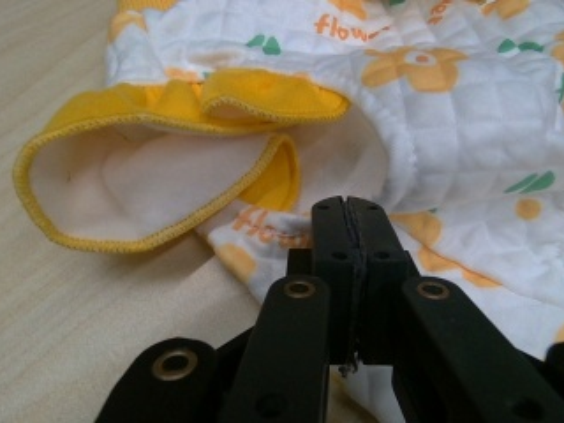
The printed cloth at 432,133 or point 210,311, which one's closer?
I'd say the printed cloth at 432,133.
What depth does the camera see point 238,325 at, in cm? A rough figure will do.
Depth: 11 cm.
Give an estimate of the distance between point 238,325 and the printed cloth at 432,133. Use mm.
Estimated: 70 mm.
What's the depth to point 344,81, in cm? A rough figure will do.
Around 9 cm.
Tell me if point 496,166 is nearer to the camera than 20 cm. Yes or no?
yes
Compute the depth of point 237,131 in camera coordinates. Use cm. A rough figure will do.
Roughly 9 cm.
